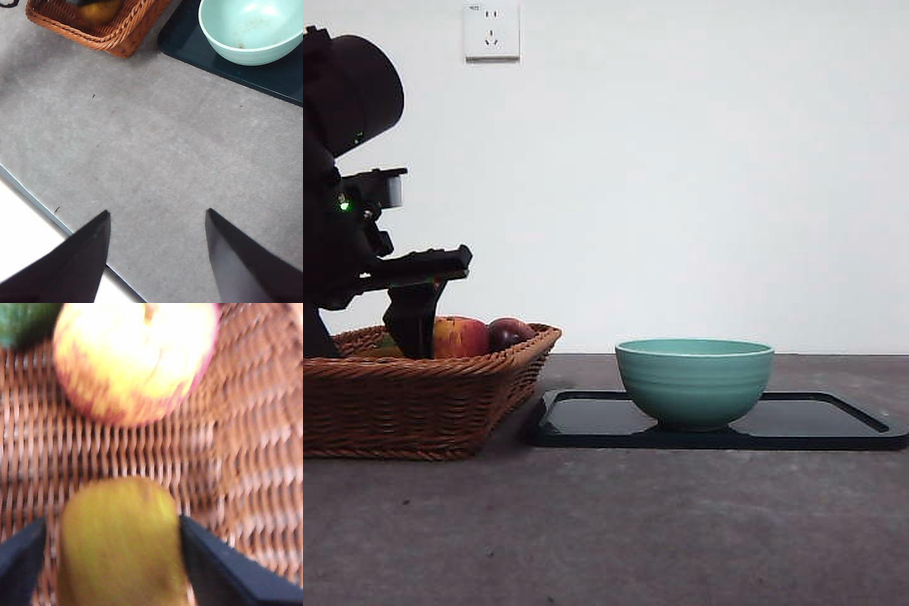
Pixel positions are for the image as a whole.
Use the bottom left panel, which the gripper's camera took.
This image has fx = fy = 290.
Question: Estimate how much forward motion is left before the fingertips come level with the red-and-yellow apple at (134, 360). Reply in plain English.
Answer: The red-and-yellow apple at (134, 360): 0.6 centimeters.

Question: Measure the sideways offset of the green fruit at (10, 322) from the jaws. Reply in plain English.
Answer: For the green fruit at (10, 322): 4.9 centimeters to the left.

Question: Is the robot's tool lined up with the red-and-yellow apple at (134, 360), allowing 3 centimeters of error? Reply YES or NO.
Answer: NO

